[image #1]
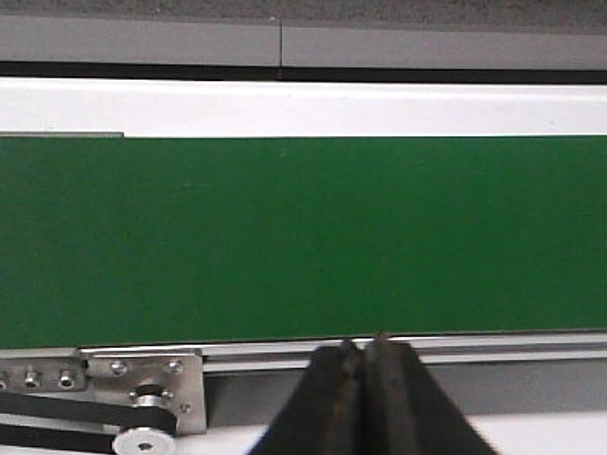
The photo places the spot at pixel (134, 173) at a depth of 42 cm.
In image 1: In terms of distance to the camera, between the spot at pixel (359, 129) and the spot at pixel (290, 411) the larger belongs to the spot at pixel (359, 129).
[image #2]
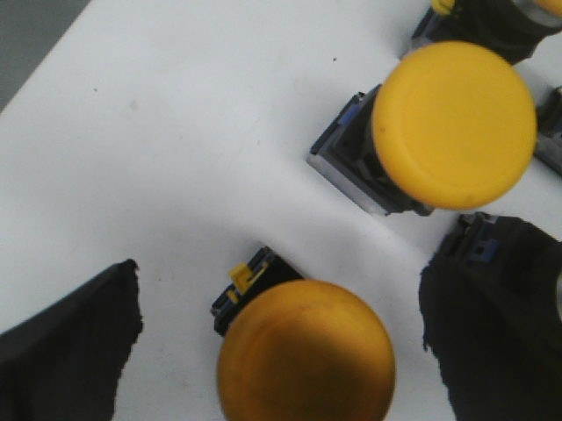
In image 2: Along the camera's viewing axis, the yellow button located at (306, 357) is 9 cm out.
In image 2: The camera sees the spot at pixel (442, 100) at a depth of 10 cm.
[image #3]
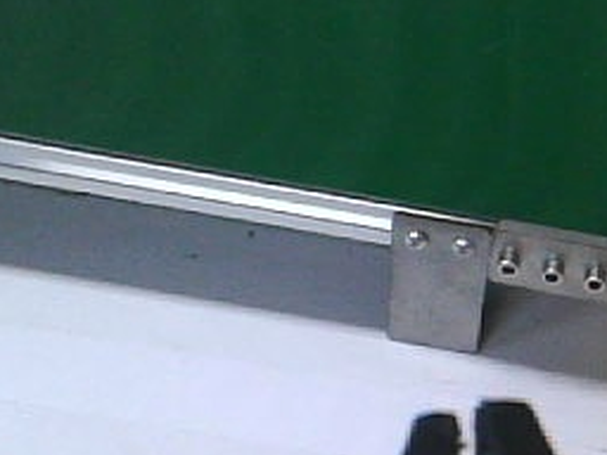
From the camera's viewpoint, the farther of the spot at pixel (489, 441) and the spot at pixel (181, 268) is the spot at pixel (181, 268).
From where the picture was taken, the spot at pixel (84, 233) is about 47 cm away.
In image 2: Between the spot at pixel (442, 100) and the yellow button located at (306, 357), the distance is 6 cm.
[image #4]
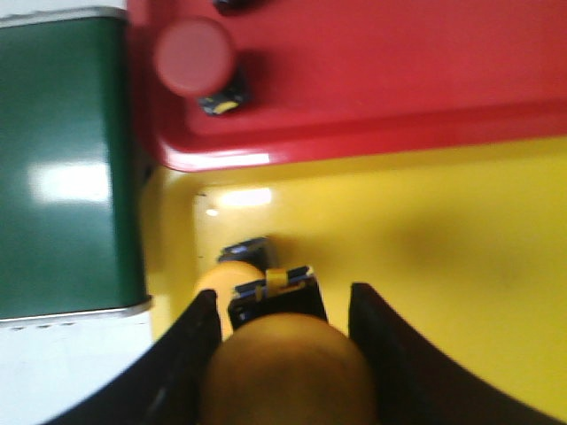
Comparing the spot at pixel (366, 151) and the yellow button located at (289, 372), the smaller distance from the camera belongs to the yellow button located at (289, 372).
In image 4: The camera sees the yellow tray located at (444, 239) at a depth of 28 cm.
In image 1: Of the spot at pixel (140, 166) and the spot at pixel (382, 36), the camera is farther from the spot at pixel (382, 36).
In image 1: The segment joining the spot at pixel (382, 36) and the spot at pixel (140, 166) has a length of 25 cm.
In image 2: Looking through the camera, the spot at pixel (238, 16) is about 17 cm away.
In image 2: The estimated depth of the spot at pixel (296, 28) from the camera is 17 cm.
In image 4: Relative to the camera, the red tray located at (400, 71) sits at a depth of 27 cm.
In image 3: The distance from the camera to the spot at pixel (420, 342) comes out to 43 cm.
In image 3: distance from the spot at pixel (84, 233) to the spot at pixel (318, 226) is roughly 12 cm
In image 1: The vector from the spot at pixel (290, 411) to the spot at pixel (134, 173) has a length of 34 cm.
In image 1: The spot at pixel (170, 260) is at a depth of 38 cm.
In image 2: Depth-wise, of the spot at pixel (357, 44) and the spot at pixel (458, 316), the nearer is the spot at pixel (458, 316).
